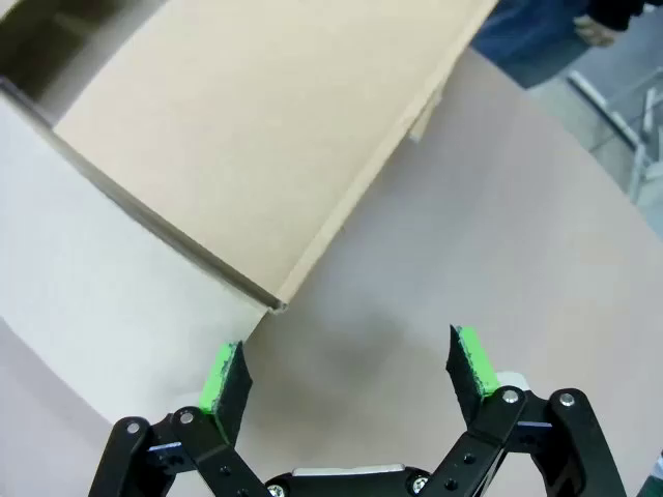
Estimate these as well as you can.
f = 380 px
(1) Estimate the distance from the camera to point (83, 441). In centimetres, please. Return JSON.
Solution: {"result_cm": 21.3}
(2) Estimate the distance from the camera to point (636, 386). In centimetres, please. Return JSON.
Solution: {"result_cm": 27.1}
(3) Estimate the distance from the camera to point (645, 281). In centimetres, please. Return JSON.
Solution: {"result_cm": 28.9}
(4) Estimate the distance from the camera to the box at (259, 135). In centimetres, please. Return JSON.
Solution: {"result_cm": 14.0}
